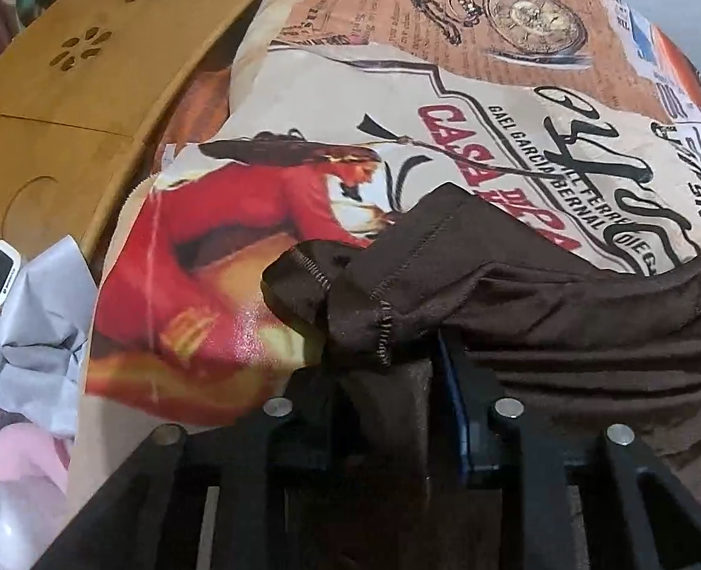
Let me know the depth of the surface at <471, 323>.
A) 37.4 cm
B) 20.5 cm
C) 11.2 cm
C
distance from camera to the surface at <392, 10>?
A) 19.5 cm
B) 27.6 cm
B
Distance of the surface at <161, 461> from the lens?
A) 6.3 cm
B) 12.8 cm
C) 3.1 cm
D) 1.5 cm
A
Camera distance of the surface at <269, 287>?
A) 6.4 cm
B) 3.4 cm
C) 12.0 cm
C
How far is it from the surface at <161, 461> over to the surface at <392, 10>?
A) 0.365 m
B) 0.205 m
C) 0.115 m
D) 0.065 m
A
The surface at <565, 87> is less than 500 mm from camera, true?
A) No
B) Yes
B
